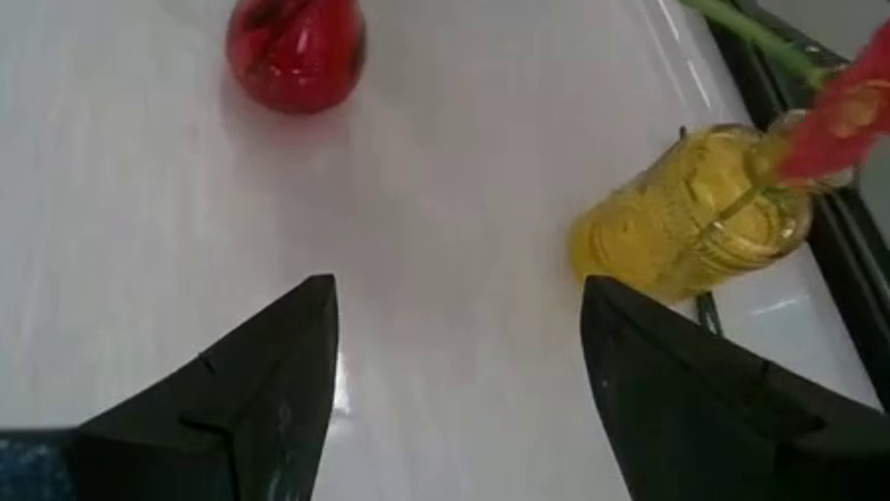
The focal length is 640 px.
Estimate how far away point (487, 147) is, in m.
0.354
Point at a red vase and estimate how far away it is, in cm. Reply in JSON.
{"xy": [295, 28], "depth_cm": 28.0}
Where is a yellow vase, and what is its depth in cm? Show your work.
Position in the image: (703, 220)
Edge pixels: (667, 152), (730, 276)
Apparent span = √((730 − 667)² + (276 − 152)²) = 139 px
True span ≈ 5.8 cm
Distance = focal length × true span / apparent span = 640 × 5.8 / 139 = 26.7 cm
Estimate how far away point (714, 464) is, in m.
0.068
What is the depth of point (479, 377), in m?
0.298
